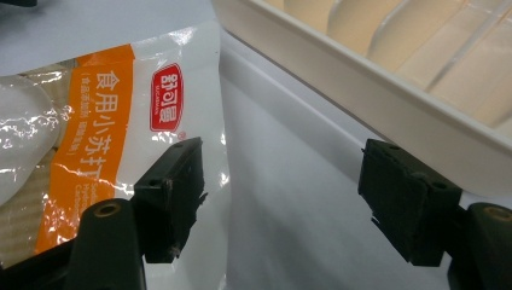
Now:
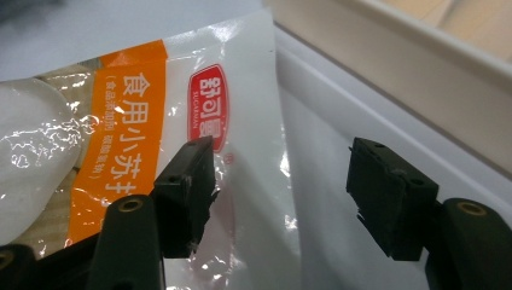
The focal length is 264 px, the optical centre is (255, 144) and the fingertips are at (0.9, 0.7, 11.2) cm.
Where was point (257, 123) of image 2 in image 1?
[205, 109]
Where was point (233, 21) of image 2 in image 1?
[189, 28]
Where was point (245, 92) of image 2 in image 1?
[196, 85]
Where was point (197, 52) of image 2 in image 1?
[159, 54]
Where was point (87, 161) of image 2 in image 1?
[65, 142]
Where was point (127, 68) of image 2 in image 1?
[100, 67]
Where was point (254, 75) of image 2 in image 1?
[204, 72]
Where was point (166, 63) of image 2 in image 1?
[133, 63]
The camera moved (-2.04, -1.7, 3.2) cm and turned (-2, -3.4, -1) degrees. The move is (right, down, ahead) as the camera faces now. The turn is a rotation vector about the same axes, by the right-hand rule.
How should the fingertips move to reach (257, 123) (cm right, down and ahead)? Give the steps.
In image 1: (205, 109)
Lens distortion: small
Corrected for the turn = (205, 109) rotated by (2, 3.4, 1) degrees = (222, 99)
Parallax in x = 222 - 257 = -35 px
Pixels from centre = 222 - 255 = -33 px
Depth = (focal length * move right - pixels from centre * move ahead) / parallax = (264 * (-2.04) - (-33) * 3.2) / (-35) = (-538.56 - (-105.6)) / (-35) = -432.96 / (-35) = 12.4 cm
Right of the camera = (x - centre x) * depth / focal length = (257 - 255) * 12.4 / 264 = 0.1 cm
Down from the camera = (y - centre y) * depth / focal length = (123 - 144) * 12.4 / 264 = -1.0 cm
From the fingertips = (right, down, depth) - fingertips = (0.1, -1.0, 12.4) - (0.9, 0.7, 11.2) = (-0.8, -1.7, 1.2) cm
Would closing now pinch that exact spot? no
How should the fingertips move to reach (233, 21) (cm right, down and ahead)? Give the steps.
In image 1: (189, 28)
Lens distortion: small
Corrected for the turn = (189, 28) rotated by (2, 3.4, 1) degrees = (207, 17)
Parallax in x = 207 - 233 = -26 px
Pixels from centre = 207 - 255 = -48 px
Depth = (focal length * move right - pixels from centre * move ahead) / parallax = (264 * (-2.04) - (-48) * 3.2) / (-26) = (-538.56 - (-153.6)) / (-26) = -384.96 / (-26) = 14.8 cm
Right of the camera = (x - centre x) * depth / focal length = (233 - 255) * 14.8 / 264 = -1.2 cm
Down from the camera = (y - centre y) * depth / focal length = (21 - 144) * 14.8 / 264 = -6.9 cm
From the fingertips = (right, down, depth) - fingertips = (-1.2, -6.9, 14.8) - (0.9, 0.7, 11.2) = (-2.1, -7.6, 3.6) cm
Would closing now pinch that exact spot? no
